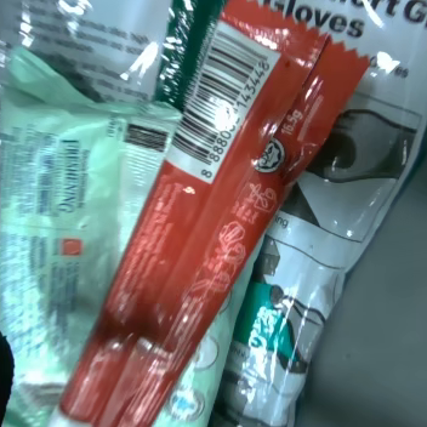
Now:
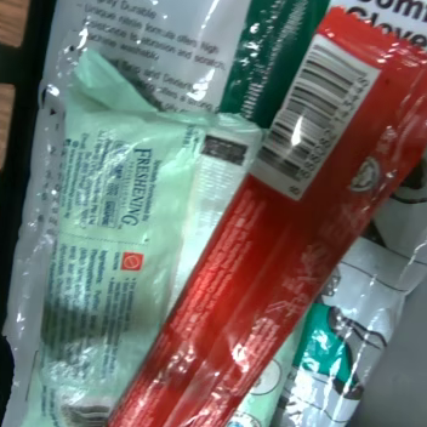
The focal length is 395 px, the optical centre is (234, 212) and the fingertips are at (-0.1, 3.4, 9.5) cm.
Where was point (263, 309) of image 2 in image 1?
[188, 288]
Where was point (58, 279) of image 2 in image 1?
[4, 265]
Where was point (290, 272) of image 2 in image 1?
[210, 251]
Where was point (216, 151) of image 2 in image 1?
[139, 139]
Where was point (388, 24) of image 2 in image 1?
[307, 7]
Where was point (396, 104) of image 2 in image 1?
[296, 86]
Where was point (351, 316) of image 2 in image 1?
[291, 294]
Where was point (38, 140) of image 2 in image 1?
out of view
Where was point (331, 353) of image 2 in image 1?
[275, 330]
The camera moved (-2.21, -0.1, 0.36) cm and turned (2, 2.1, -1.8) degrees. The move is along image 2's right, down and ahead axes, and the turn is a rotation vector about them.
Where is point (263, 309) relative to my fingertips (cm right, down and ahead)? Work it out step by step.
Same point in image 1: (188, 288)
Lens distortion: small
Without the rotation = (188, 288) rotated by (-2, -2.1, 1.8) degrees = (170, 301)
Shift in x = 170 − 263 = -93 px
Pixels from centre = 170 − 234 = -64 px
Depth = (focal length × move right − pixels from centre × move ahead) / shift = (395 × (-2.21) − (-64) × 0.36) / (-93) = (-872.95 − (-23.04)) / (-93) = -849.91 / (-93) = 9.1 cm
Right of the camera = (x − centre x) × depth / focal length = (263 − 234) × 9.1 / 395 = 0.7 cm
Down from the camera = (y − centre y) × depth / focal length = (309 − 212) × 9.1 / 395 = 2.2 cm
From the fingertips = (right, down, depth) − fingertips = (0.7, 2.2, 9.1) − (-0.1, 3.4, 9.5) = (0.8, -1.2, -0.4) cm
Between the fingers? maybe
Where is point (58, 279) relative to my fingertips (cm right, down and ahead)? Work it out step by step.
Same point in image 1: (4, 265)
Lens distortion: small
Without the rotation = (4, 265) rotated by (-2, -2.1, 1.8) degrees = (-19, 273)
Shift in x = -19 − 58 = -77 px
Pixels from centre = -19 − 234 = -253 px
Depth = (focal length × move right − pixels from centre × move ahead) / shift = (395 × (-2.21) − (-253) × 0.36) / (-77) = (-872.95 − (-91.08)) / (-77) = -781.87 / (-77) = 10.2 cm
Right of the camera = (x − centre x) × depth / focal length = (58 − 234) × 10.2 / 395 = -4.5 cm
Down from the camera = (y − centre y) × depth / focal length = (279 − 212) × 10.2 / 395 = 1.7 cm
From the fingertips = (right, down, depth) − fingertips = (-4.5, 1.7, 10.2) − (-0.1, 3.4, 9.5) = (-4.4, -1.7, 0.7) cm
Between the fingers? maybe
